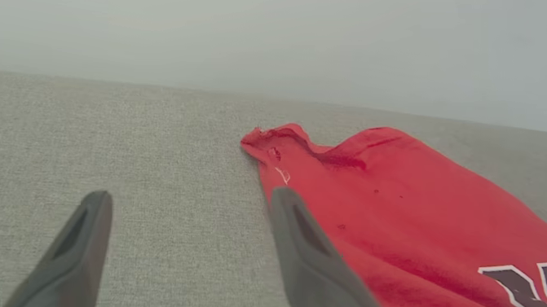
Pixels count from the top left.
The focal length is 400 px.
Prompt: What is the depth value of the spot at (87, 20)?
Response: 54.2 centimeters.

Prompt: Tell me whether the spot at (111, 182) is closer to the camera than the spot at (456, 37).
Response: Yes

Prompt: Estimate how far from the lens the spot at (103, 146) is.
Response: I'd say 31.6 centimeters.

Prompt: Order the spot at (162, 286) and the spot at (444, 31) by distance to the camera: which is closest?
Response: The spot at (162, 286) is closest.

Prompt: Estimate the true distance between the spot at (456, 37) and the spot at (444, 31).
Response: Looks like 2.7 centimeters.

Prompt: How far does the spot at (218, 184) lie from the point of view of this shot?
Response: 31.0 centimeters from the camera.

